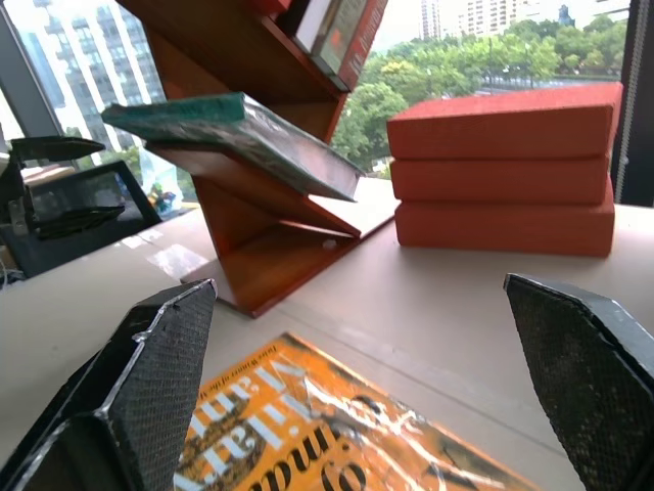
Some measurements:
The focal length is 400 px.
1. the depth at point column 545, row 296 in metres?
0.082 metres
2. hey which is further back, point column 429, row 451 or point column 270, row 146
point column 270, row 146
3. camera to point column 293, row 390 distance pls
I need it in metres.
0.286 metres
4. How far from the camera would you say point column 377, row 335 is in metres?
0.363 metres
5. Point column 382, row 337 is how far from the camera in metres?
0.359 metres
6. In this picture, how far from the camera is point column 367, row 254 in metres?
0.508 metres
